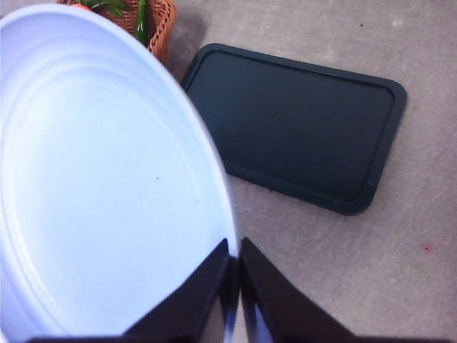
1. Please tell me how long the black tray located at (303, 130) is. Use m. Roughly is fine. Just the number.
0.27
2. I'd like the distance from the camera to the black tray located at (303, 130). Use m. Roughly is fine. Just the number.
0.37
